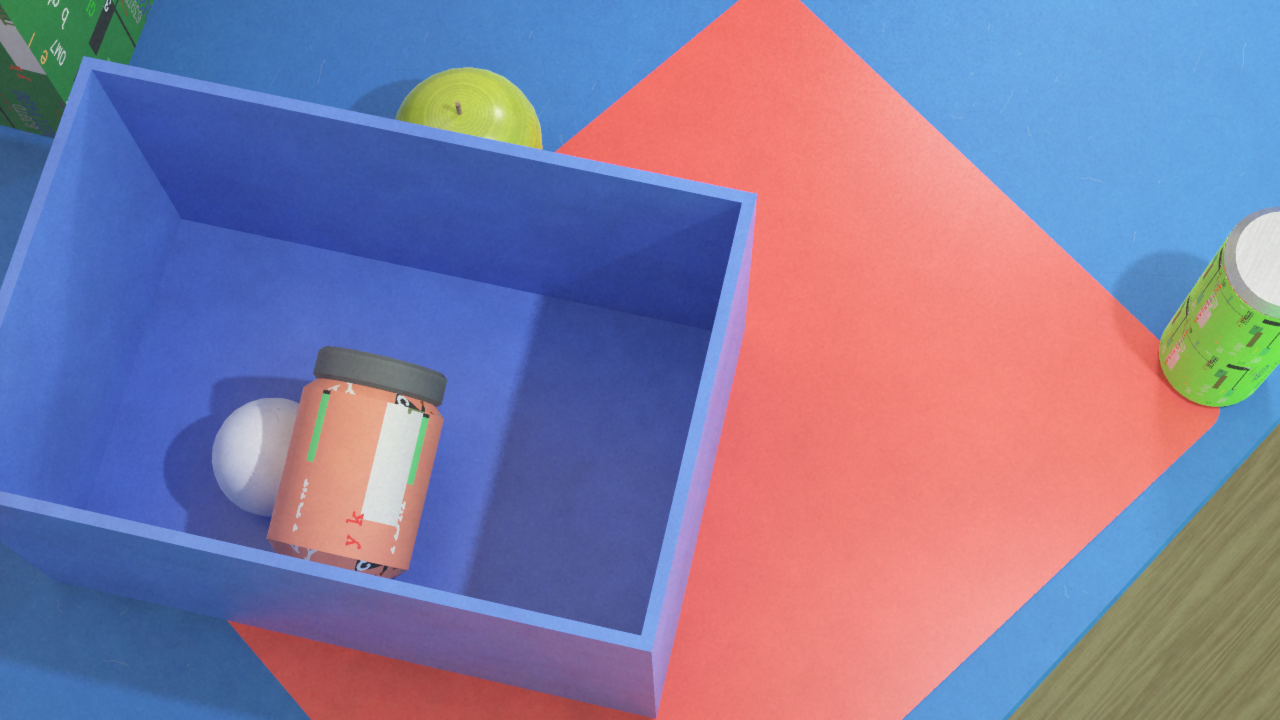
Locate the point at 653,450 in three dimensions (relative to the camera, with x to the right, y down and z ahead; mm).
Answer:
(7, 44, 985)

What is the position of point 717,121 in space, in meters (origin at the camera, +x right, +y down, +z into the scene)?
(0.040, -0.124, 1.045)

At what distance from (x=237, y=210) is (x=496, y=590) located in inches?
9.05

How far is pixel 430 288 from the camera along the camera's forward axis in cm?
101.5

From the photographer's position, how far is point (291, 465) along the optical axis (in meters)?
0.900

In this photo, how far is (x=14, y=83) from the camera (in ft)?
3.248

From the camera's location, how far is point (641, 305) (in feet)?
3.259

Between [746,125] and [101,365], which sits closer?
[101,365]

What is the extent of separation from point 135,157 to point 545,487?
25.1cm

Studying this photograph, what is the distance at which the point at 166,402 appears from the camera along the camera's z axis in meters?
0.998

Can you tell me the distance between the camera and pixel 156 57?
1065mm

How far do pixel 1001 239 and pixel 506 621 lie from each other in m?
0.367

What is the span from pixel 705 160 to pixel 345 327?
0.204 meters

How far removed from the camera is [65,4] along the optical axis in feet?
3.176

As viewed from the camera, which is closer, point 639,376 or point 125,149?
point 125,149

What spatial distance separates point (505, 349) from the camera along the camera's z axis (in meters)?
1.004

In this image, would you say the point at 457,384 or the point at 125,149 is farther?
the point at 457,384
